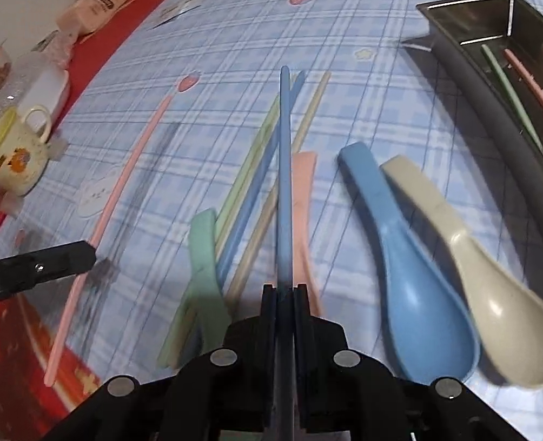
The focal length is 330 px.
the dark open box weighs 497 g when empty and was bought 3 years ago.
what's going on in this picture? black gripper parts are seen over a checked tablecloth with colourful spoons and thin sticks scattered on it, next to a dark open box.
How much farther away does the green spoon near <204, 276> sit than the blue spoon near <420, 298>? 0.054 m
How far from the point near <41, 87> is the blue spoon near <420, 298>? 0.512 m
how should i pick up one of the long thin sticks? grip it gently around the middle
Where along the depth axis is the point near <41, 87>, counting from the camera? 0.367 m
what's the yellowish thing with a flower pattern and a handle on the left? a cup or small jug
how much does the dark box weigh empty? 497 g
